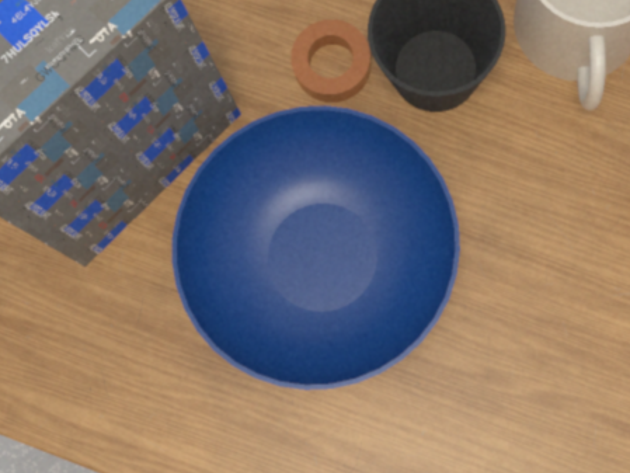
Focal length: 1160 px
- distance from camera to point (x=32, y=30): 0.608m
- lens-to-box at (x=69, y=96) distance: 0.606m
- point (x=611, y=110) z-depth: 0.797m
- d(point (x=309, y=327), point (x=215, y=192)): 0.110m
- estimated depth of the cup at (x=437, y=35): 0.815m
- camera depth of point (x=246, y=347): 0.761m
- camera range to point (x=424, y=309): 0.753m
- depth reading for the bowl at (x=316, y=247): 0.794m
